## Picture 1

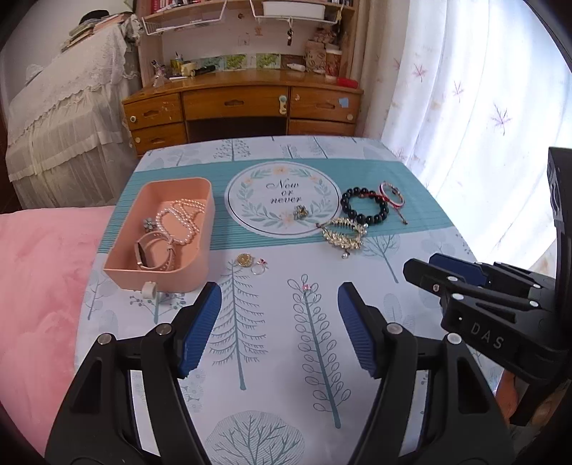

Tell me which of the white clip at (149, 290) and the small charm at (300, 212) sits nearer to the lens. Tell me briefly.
Looks like the white clip.
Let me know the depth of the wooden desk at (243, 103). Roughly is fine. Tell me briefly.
Roughly 89 centimetres from the viewpoint.
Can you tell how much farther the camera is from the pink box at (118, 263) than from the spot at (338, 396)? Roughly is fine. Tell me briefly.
Around 6 centimetres deeper.
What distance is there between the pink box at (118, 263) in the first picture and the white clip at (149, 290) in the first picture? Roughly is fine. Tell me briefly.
Approximately 8 centimetres.
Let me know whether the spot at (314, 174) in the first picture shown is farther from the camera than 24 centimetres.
Yes.
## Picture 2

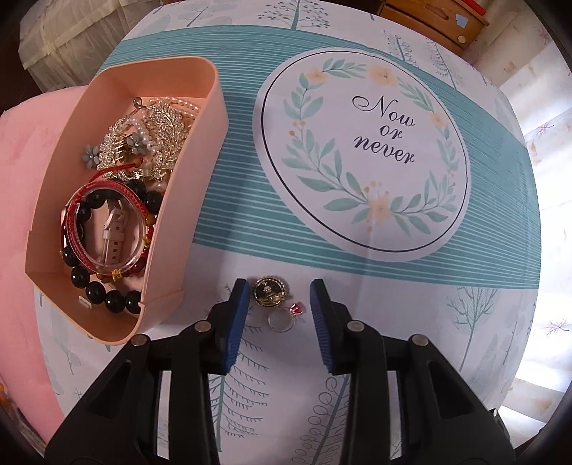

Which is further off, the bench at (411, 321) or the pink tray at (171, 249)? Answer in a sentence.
The bench is the farther one.
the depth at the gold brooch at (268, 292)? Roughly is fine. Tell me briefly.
Somewhere near 13 centimetres.
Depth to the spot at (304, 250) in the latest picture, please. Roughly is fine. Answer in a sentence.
The depth is 13 centimetres.
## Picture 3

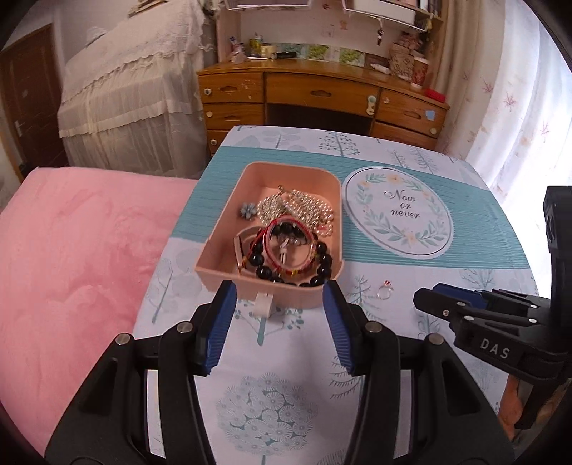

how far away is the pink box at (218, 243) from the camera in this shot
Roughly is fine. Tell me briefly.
23 centimetres.
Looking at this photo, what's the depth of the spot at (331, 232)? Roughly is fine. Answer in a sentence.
That's 27 centimetres.
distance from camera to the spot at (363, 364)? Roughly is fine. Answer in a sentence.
I'd estimate 6 centimetres.
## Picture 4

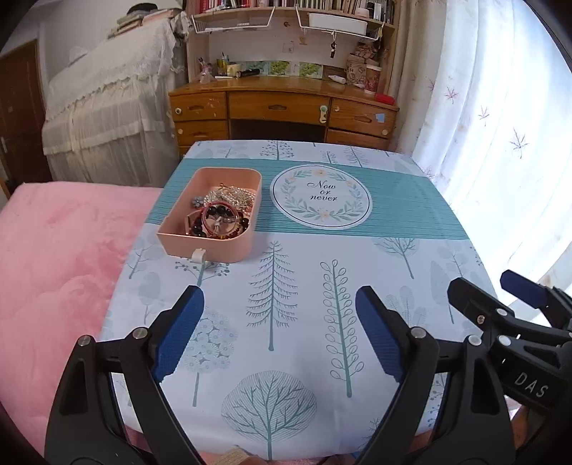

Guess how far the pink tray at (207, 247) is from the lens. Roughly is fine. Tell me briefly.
29 centimetres from the camera.
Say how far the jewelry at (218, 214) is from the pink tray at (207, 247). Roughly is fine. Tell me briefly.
Estimated: 8 centimetres.
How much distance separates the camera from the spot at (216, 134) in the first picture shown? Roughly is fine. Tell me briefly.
Roughly 100 centimetres from the viewpoint.
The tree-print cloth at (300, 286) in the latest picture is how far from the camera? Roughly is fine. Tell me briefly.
29 centimetres from the camera.
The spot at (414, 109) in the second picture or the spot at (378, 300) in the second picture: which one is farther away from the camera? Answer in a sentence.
The more distant is the spot at (414, 109) in the second picture.
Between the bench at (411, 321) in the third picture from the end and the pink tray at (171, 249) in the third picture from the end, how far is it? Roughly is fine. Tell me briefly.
approx 16 centimetres
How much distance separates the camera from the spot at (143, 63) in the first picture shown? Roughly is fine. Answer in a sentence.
The spot at (143, 63) in the first picture shown sits about 82 centimetres away.
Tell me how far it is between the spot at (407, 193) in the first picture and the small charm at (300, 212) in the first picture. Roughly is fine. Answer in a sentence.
The distance is about 26 centimetres.
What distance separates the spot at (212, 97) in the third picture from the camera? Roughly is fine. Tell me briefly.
90 centimetres from the camera.
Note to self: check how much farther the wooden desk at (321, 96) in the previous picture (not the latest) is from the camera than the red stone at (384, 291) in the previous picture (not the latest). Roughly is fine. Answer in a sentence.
It's 61 centimetres deeper.
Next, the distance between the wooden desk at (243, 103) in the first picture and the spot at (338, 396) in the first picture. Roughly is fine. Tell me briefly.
Just about 106 centimetres.
